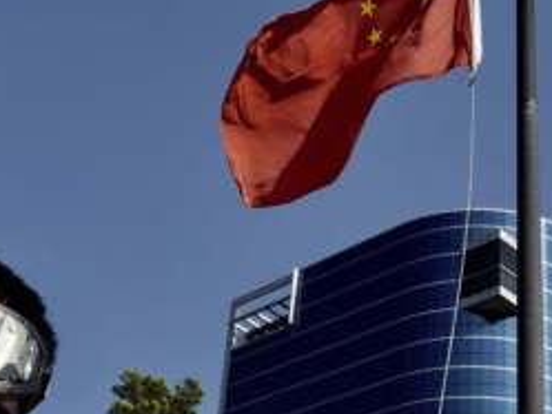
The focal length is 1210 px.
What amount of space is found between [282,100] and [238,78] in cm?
51

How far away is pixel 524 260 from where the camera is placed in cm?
772

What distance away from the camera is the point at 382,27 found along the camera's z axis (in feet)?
32.3

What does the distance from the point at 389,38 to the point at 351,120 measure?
782 mm

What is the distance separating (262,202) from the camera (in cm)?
937

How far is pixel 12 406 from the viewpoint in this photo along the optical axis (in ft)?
7.43

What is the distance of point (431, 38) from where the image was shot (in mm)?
9402

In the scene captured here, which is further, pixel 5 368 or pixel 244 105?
pixel 244 105

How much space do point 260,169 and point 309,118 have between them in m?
0.57

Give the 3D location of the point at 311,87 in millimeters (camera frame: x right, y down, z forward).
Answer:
(290, -985, 9978)

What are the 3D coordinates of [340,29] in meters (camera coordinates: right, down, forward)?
(0.53, -1.48, 10.12)

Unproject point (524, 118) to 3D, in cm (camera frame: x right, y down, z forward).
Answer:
(169, -60, 830)

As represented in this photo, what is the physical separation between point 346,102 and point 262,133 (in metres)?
0.73

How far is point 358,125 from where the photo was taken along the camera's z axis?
9.45 m

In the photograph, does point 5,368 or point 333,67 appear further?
point 333,67

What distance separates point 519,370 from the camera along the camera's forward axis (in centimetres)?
744

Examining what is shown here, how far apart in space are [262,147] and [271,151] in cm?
10

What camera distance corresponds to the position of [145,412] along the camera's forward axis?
66.1 feet

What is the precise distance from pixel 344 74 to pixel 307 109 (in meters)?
0.44

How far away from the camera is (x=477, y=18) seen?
9306 mm
